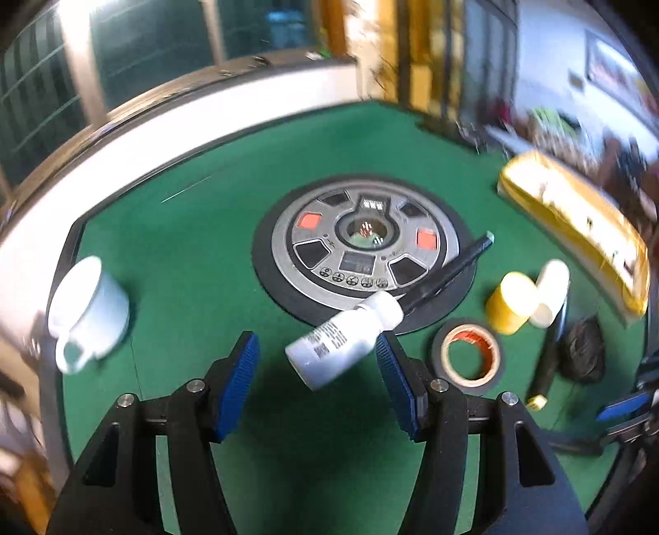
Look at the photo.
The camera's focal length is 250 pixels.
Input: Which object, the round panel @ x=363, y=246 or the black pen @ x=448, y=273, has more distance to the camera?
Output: the round panel
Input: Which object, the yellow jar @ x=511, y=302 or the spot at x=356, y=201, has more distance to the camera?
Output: the spot at x=356, y=201
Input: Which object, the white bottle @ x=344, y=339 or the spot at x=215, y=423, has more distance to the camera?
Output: the white bottle @ x=344, y=339
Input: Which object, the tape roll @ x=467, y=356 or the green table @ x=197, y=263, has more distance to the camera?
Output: the green table
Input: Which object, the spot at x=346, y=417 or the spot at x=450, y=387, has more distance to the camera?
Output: the spot at x=346, y=417
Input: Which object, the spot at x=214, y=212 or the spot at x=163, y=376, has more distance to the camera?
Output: the spot at x=214, y=212
